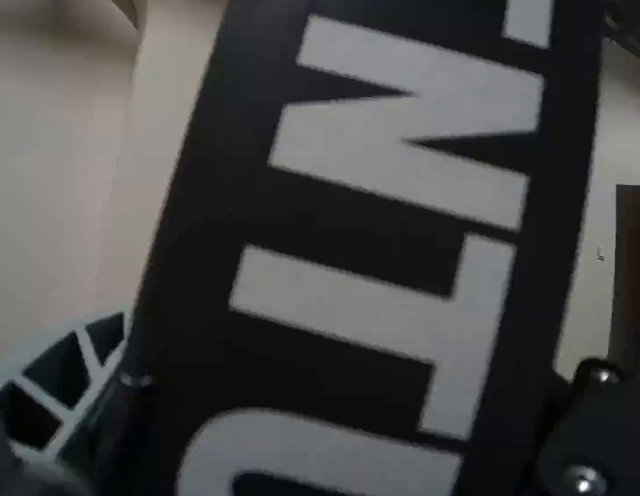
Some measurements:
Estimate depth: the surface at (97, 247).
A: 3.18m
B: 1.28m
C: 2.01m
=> B
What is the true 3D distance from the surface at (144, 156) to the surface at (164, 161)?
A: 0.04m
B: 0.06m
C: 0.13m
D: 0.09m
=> B
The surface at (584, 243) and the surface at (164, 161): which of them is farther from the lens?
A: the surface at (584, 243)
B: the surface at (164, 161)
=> A
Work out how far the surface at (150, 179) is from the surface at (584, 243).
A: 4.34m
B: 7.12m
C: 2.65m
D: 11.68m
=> C
